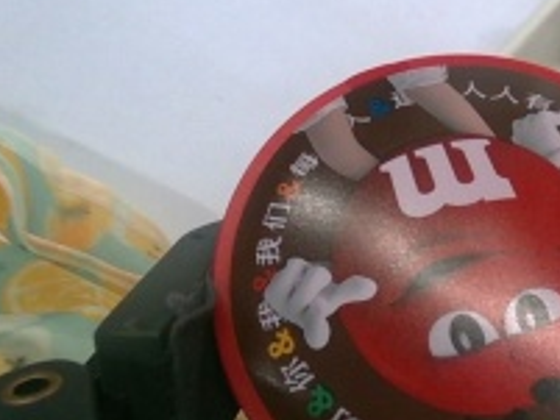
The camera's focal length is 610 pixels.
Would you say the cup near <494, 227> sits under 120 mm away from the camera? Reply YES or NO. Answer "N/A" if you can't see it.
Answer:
N/A
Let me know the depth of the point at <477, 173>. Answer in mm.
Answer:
75
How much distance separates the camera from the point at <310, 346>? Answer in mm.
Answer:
73
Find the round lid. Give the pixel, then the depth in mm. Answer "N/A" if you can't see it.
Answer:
<475, 299>, 70 mm
